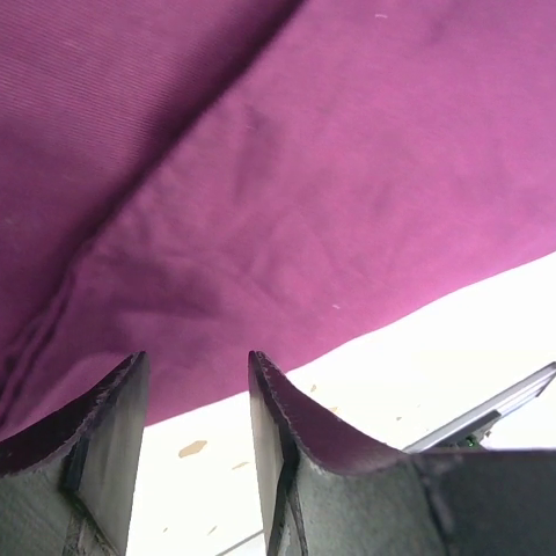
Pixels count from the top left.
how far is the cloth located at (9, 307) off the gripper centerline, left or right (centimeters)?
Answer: 5.3 centimetres to the left
